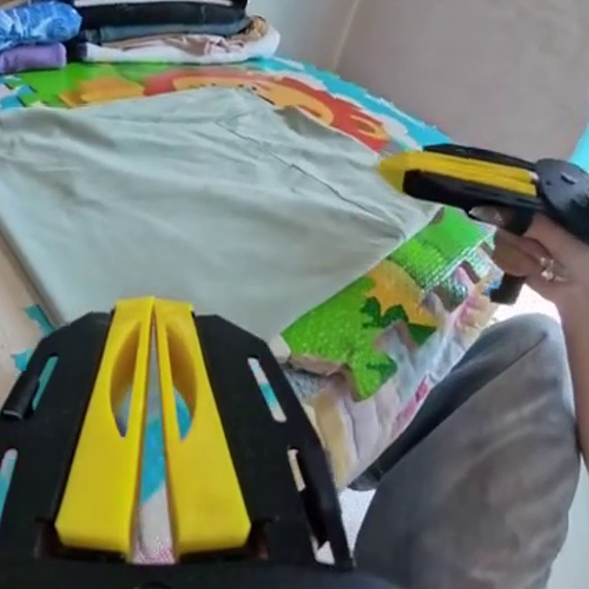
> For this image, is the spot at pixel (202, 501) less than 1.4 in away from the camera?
Nope.
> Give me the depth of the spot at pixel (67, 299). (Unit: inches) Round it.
It's 9 in away.
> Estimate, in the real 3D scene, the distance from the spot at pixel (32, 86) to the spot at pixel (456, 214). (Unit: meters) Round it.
Estimated: 0.68 m.
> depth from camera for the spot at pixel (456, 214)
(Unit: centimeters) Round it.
About 55 cm from the camera.
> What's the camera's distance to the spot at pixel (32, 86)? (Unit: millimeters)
I'd estimate 467 mm.
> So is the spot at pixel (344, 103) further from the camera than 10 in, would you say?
Yep.
